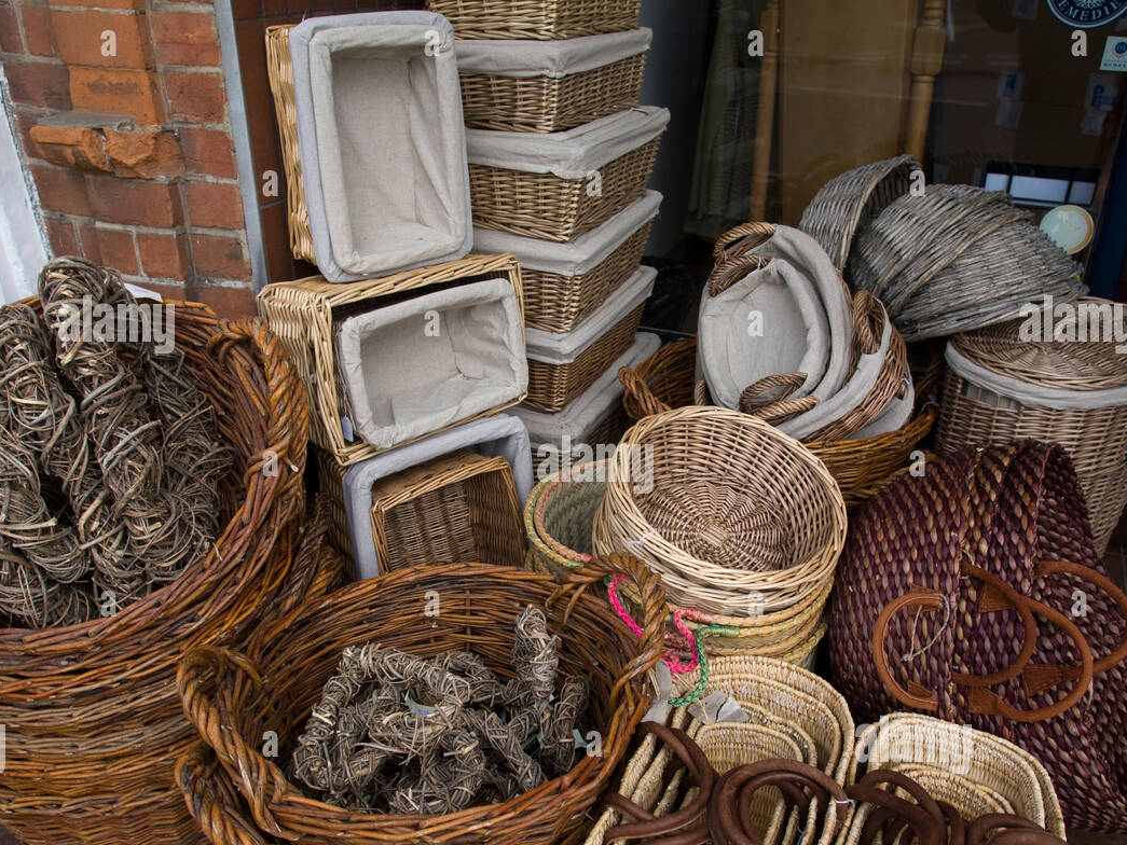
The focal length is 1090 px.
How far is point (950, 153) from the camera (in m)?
3.117
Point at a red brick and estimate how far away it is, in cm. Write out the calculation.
Position in the image: (94, 43)
Opposite edges: (52, 28), (148, 47)
Span in the image = sqrt((148 - 52)^2 + (47 - 28)^2) = 98 px
Physical span ≈ 19.0 cm
Distance from the camera = focal length * physical span / span in the image = 1090 * 19.0 / 98 = 211.3 cm
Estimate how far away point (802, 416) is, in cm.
239.8
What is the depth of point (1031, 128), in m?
2.992
